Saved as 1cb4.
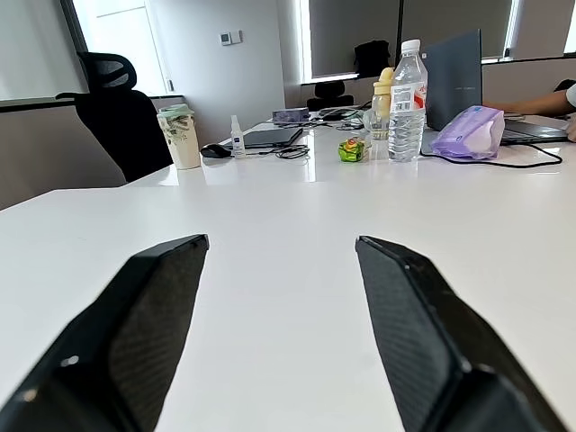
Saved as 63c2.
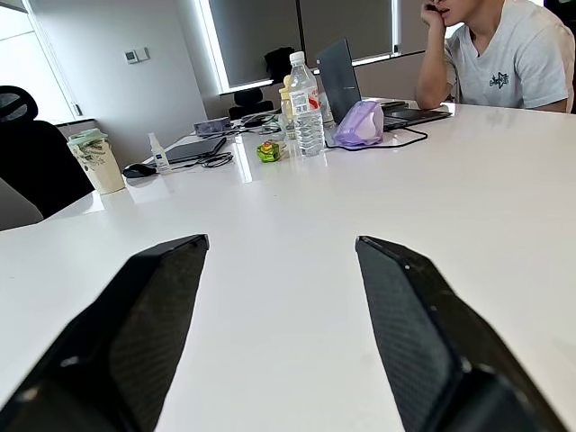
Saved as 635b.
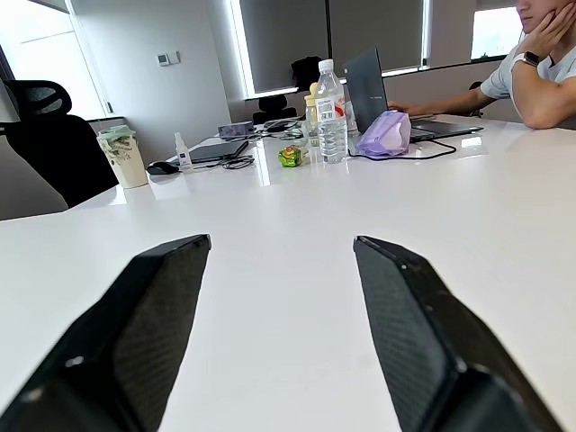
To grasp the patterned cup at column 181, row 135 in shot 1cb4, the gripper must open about 7 centimetres.
